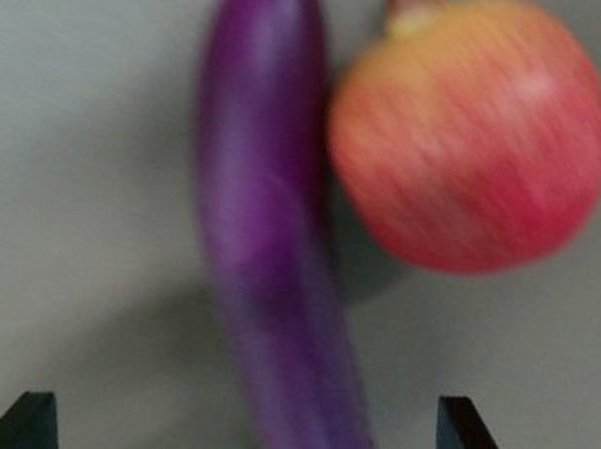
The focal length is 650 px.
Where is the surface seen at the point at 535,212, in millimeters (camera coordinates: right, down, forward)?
(58, -3, 162)

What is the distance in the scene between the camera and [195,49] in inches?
7.81

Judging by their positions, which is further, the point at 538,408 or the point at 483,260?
the point at 538,408

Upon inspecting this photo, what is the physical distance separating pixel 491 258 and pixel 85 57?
0.436ft

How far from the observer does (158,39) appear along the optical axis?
19.6 centimetres

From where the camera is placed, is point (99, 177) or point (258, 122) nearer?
point (258, 122)

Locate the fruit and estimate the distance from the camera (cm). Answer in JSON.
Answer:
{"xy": [473, 133], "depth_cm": 15.5}

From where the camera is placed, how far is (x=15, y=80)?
0.628ft

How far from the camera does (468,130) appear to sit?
0.507ft

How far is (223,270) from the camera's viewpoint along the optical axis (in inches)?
7.21

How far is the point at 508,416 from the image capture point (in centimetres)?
25.6

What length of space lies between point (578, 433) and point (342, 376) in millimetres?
119

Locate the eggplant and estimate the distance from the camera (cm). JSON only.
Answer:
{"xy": [277, 243], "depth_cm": 18.1}

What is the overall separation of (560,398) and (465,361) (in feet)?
0.148

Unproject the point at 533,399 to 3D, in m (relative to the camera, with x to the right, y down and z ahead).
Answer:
(0.090, 0.067, 0.256)

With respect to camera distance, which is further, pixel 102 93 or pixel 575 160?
pixel 102 93

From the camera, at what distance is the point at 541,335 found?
24.9cm

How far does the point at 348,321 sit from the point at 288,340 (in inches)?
1.90

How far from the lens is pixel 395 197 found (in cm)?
16.6
